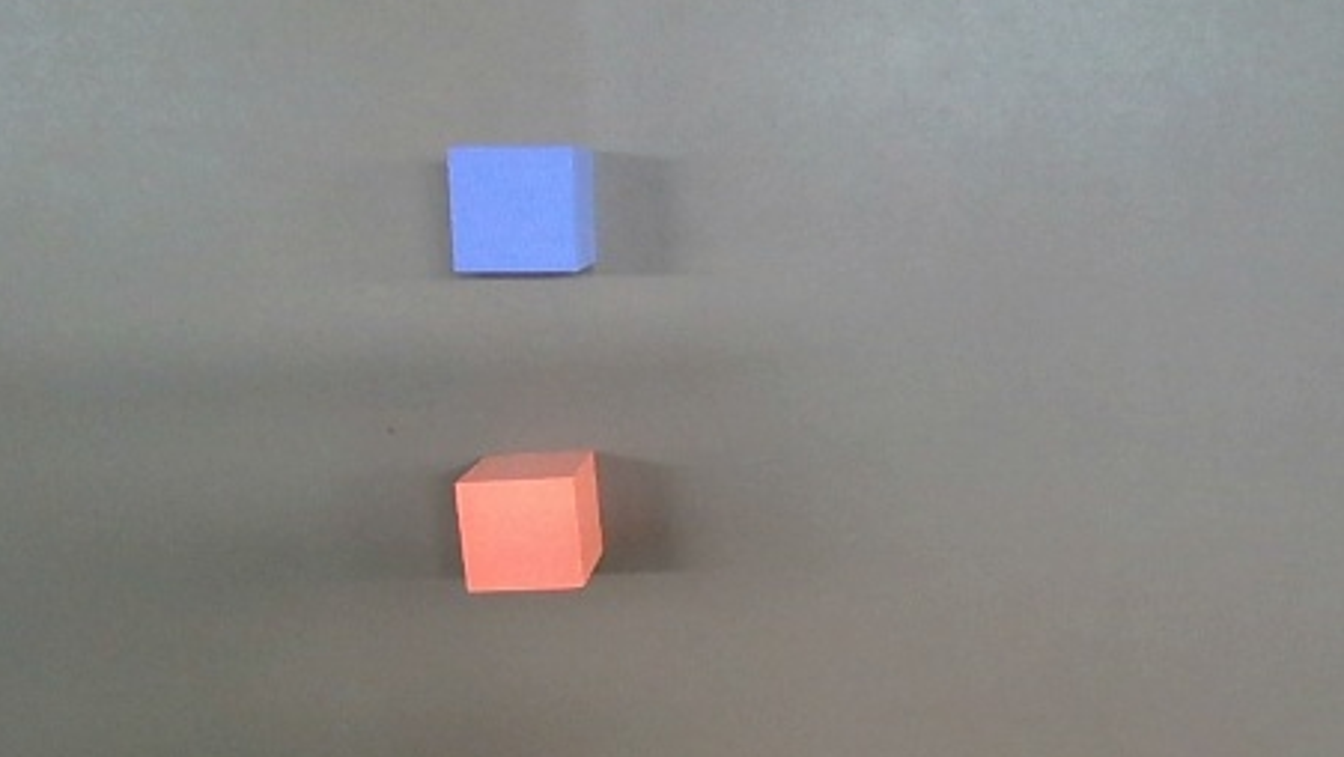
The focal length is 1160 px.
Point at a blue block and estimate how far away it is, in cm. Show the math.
Location: (520, 198)
Edges: (451, 210), (594, 210)
Size in pixels = 594 − 451 = 143 px
Physical size ≈ 6.9 cm
Distance = focal length × physical size / size in pixels = 1160 × 6.9 / 143 = 56.0 cm
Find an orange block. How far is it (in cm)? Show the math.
Location: (525, 505)
Edges: (461, 526), (597, 518)
Size in pixels = √((597 − 461)² + (526 − 518)²) = 136 px
Physical size ≈ 7.0 cm
Distance = focal length × physical size / size in pixels = 1160 × 7.0 / 136 = 59.7 cm
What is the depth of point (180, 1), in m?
0.595
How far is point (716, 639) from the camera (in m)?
0.681
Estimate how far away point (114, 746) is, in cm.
69.9
